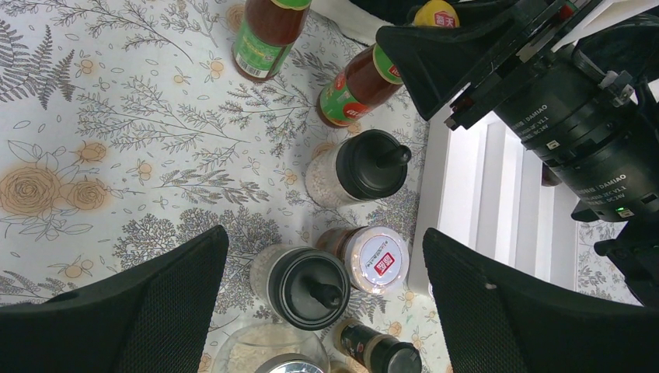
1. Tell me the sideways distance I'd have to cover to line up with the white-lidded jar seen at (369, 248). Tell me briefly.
3.6 cm to the right, more or less.
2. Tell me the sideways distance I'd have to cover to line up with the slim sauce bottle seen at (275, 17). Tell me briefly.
4.2 cm to the left, more or less.
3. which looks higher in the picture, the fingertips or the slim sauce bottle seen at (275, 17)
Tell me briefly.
The slim sauce bottle seen at (275, 17) is higher in the picture.
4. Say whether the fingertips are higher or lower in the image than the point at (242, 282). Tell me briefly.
The fingertips are higher in the image.
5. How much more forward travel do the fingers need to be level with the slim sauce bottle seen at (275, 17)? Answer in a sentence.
It's 19.4 cm.
